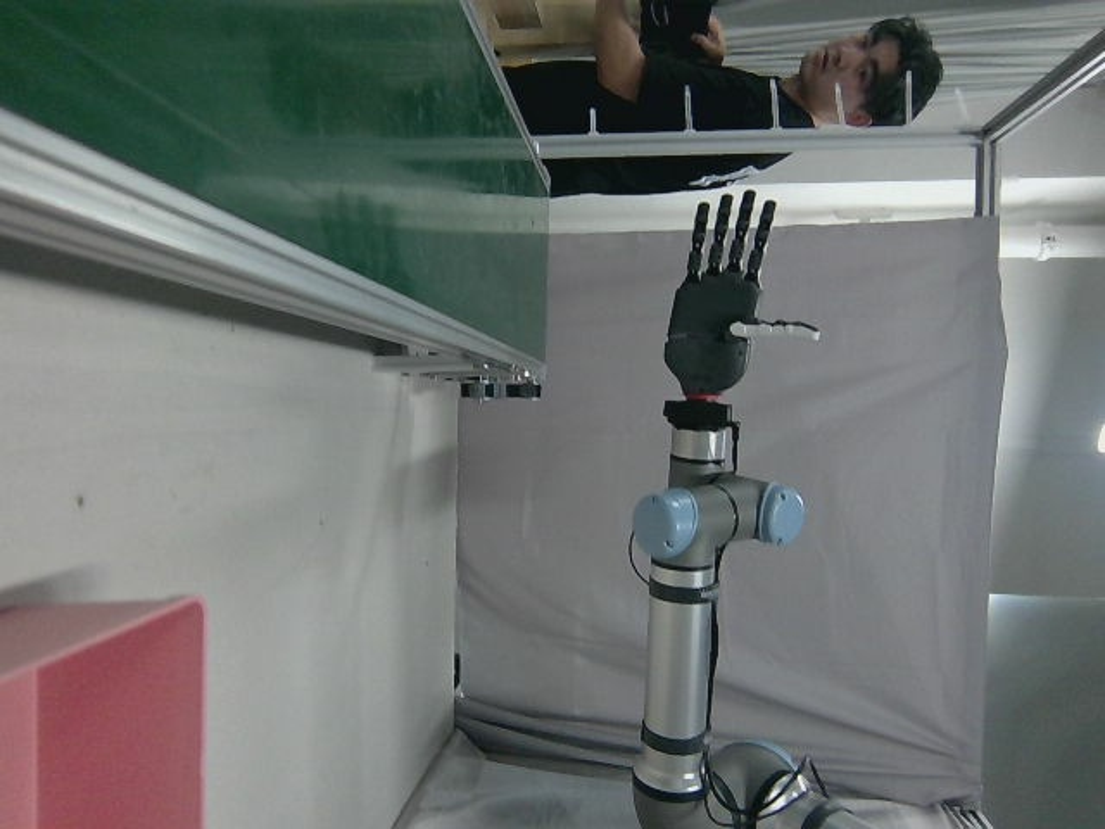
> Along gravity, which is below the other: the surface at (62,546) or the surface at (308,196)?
The surface at (62,546)
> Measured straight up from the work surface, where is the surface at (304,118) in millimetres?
205 mm
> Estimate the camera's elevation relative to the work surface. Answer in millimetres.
359 mm
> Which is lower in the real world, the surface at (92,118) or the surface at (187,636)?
The surface at (187,636)
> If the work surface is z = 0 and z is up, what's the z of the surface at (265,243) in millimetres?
205 mm
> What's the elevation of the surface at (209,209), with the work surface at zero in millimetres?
205 mm
